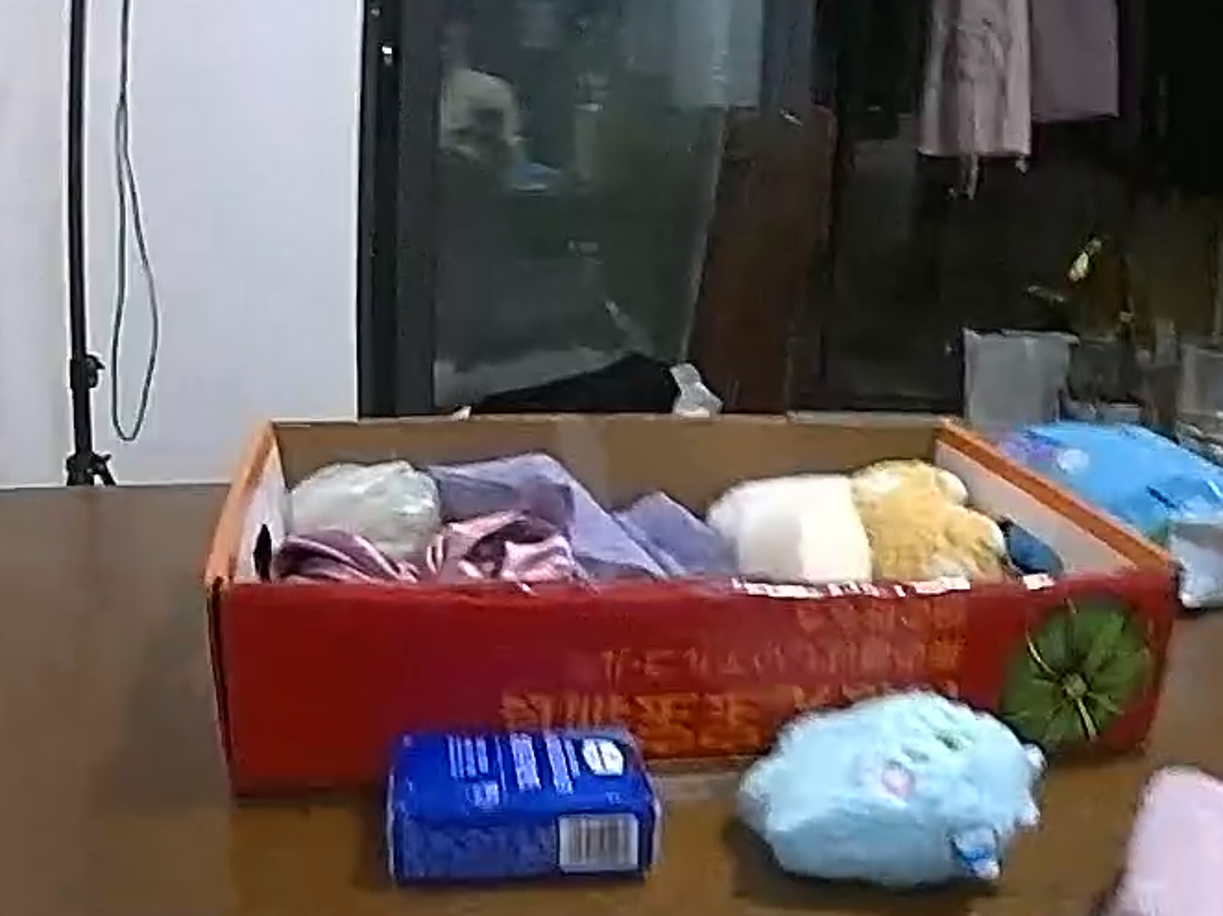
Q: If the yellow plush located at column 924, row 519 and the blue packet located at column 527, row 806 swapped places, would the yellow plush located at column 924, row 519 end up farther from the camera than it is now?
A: no
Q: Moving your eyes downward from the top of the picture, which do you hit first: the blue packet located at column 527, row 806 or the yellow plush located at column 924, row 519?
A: the yellow plush
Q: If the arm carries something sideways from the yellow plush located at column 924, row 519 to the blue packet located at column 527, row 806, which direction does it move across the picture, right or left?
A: left
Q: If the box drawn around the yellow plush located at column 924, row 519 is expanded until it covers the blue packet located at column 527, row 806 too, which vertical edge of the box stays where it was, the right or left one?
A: right
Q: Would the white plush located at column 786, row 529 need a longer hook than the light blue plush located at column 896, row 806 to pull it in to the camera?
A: yes
